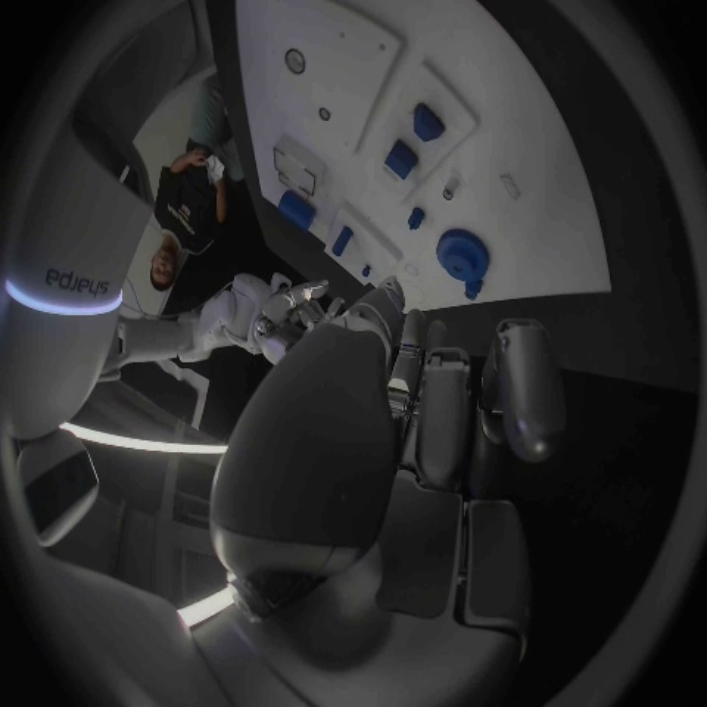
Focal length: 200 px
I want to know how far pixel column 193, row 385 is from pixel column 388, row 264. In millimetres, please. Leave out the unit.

1577

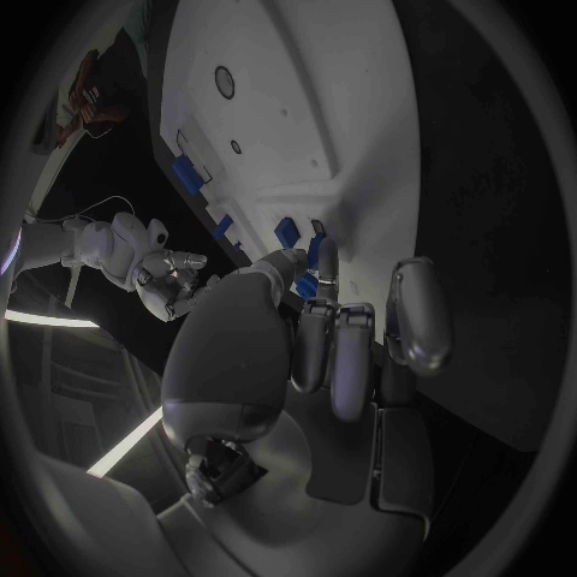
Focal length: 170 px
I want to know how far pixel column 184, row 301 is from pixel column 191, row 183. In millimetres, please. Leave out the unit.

166

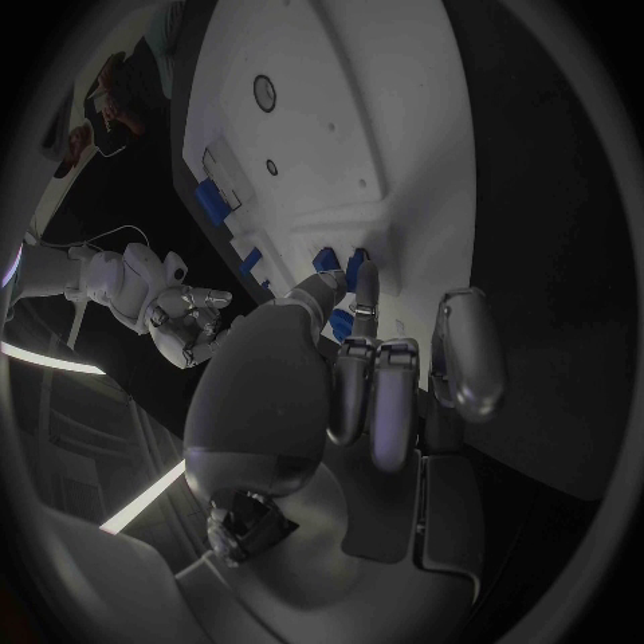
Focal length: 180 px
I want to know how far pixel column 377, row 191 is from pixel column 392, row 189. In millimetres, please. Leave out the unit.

11

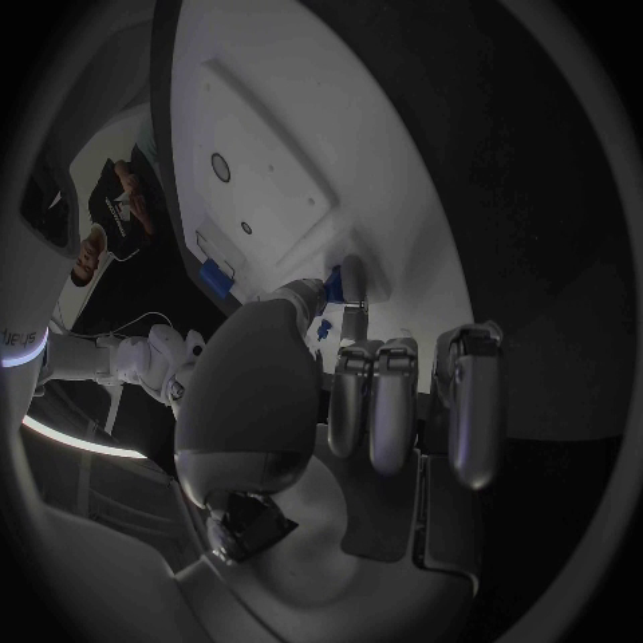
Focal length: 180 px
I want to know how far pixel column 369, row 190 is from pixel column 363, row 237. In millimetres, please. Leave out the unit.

28

